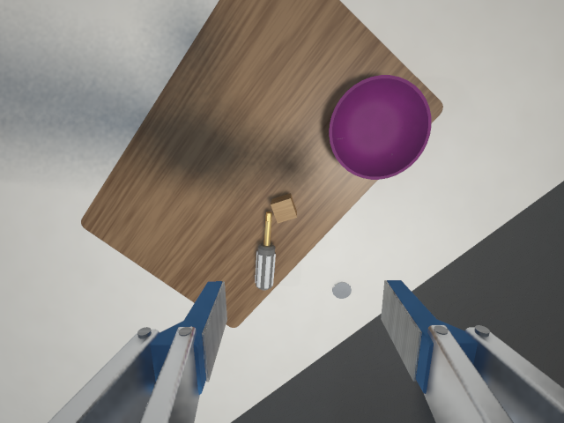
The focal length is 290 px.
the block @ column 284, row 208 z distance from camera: 32.5 centimetres.
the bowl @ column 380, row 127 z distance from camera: 31.3 centimetres.
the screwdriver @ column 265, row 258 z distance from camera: 34.7 centimetres.
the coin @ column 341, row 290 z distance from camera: 38.1 centimetres.
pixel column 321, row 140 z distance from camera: 32.4 centimetres.
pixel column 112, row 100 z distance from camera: 32.0 centimetres.
